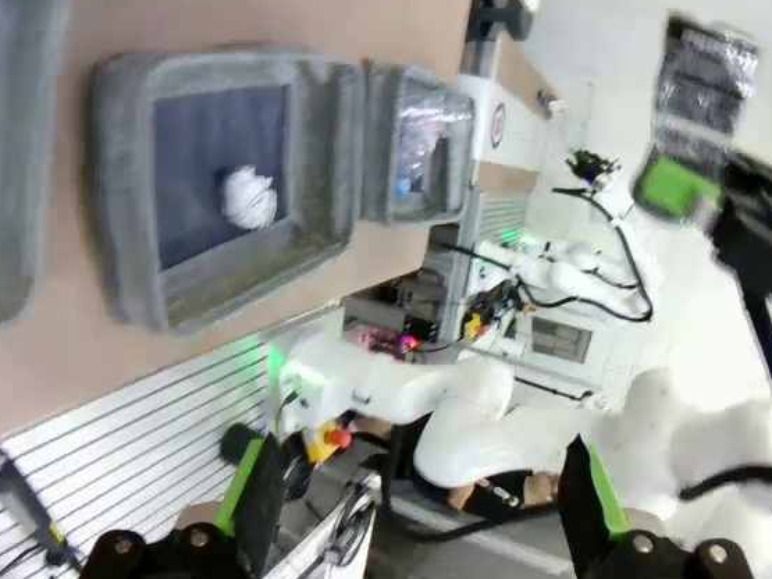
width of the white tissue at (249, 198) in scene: 0.049 m
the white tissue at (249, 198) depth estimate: 0.445 m
